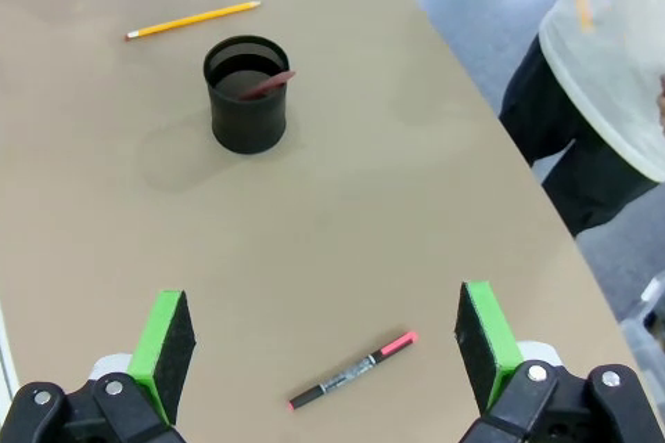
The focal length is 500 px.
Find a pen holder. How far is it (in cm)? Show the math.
Pixel: (250, 126)
Opposite edges: (246, 36), (246, 152)
Size in the image = 152 - 36 = 116 px
Physical size ~ 12.1 cm
Distance from the camera = focal length * physical size / size in the image = 500 * 12.1 / 116 = 52.2 cm
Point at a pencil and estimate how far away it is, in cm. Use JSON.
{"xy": [252, 4], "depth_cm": 63.7}
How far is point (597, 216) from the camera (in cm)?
81.9
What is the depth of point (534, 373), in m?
0.091
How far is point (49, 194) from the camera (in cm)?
49.1
